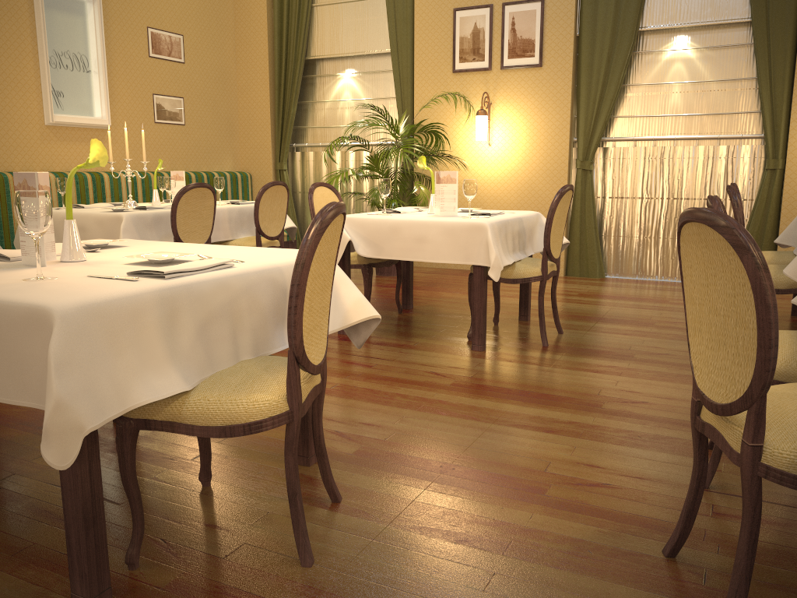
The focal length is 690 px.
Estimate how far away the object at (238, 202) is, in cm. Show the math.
Edge pixels: (225, 202), (254, 202)
Physical span ~ 24.5 cm
Span in pixels = 254 - 225 = 29 px
Depth = focal length * physical span / span in pixels = 690 * 24.5 / 29 = 582.9 cm
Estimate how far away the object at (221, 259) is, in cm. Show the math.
Edge pixels: (198, 255), (244, 260)
Physical span ~ 14.4 cm
Span in pixels = sqrt((244 - 198)**2 + (260 - 255)**2) = 46 px
Depth = focal length * physical span / span in pixels = 690 * 14.4 / 46 = 216.0 cm
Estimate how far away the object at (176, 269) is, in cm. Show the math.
Edge pixels: (128, 275), (240, 262)
Physical span ~ 31.6 cm
Span in pixels = sqrt((240 - 128)**2 + (275 - 262)**2) = 113 px
Depth = focal length * physical span / span in pixels = 690 * 31.6 / 113 = 193.0 cm
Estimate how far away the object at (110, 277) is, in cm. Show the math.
Edge pixels: (88, 275), (138, 279)
Physical span ~ 13.1 cm
Span in pixels = sqrt((138 - 88)**2 + (279 - 275)**2) = 50 px
Depth = focal length * physical span / span in pixels = 690 * 13.1 / 50 = 180.8 cm
